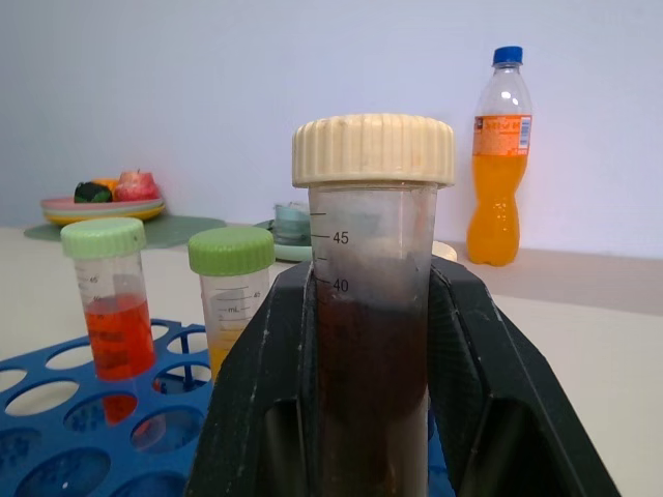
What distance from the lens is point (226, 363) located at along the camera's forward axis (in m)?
0.065

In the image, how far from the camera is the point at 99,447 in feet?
0.498

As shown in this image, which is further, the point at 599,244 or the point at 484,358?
the point at 599,244

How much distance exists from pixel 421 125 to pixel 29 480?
174 millimetres

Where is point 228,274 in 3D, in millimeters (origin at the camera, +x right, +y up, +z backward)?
(-39, -11, -164)

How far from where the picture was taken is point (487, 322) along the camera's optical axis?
68 millimetres

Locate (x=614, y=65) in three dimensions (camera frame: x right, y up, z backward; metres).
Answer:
(0.350, 0.221, -0.491)

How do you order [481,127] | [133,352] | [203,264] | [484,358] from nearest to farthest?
1. [484,358]
2. [203,264]
3. [133,352]
4. [481,127]

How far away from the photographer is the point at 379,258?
77mm

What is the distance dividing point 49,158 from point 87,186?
0.253 m

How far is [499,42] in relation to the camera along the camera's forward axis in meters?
0.529

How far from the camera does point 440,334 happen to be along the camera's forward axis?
77mm

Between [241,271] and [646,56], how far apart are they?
1.868 feet

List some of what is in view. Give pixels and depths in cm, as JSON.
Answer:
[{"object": "brown tube", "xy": [373, 343], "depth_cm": 8.0}]

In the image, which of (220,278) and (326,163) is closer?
(326,163)

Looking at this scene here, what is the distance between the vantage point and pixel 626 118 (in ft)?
1.644

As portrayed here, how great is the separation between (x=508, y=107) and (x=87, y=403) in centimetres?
48.1

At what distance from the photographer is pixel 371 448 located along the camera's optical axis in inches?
3.31
